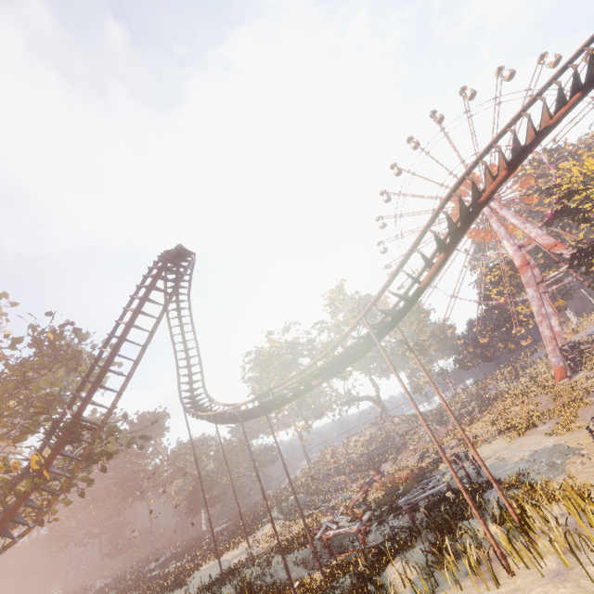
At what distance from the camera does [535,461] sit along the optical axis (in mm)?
17078

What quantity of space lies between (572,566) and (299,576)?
593 inches

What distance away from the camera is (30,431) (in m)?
14.5

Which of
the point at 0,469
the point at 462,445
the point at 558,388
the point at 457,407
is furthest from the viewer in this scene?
the point at 457,407

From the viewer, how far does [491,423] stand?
3384cm

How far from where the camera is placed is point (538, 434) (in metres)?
22.0

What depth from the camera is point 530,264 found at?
143 feet

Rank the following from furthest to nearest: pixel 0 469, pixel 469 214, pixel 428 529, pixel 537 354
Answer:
pixel 537 354 > pixel 428 529 > pixel 0 469 > pixel 469 214

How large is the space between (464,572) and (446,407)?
558cm

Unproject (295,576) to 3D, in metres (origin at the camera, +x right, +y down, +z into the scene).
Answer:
(-0.08, 17.00, 18.05)

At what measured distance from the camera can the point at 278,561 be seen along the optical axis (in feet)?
64.3

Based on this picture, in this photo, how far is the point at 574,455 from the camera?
52.1ft

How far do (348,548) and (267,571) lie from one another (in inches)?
218

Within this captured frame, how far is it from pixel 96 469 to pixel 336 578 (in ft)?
285

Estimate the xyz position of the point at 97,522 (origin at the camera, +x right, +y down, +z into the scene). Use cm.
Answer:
(-4449, 5030, 6638)

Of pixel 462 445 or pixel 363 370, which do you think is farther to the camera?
pixel 363 370

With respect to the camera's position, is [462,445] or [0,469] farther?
[462,445]

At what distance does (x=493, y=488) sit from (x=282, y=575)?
1366 cm

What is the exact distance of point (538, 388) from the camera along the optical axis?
3825 cm

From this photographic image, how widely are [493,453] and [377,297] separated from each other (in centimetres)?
1992

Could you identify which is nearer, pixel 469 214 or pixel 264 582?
pixel 469 214

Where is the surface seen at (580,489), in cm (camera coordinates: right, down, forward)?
(1155, 784, 1209)

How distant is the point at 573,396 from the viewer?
2952 cm
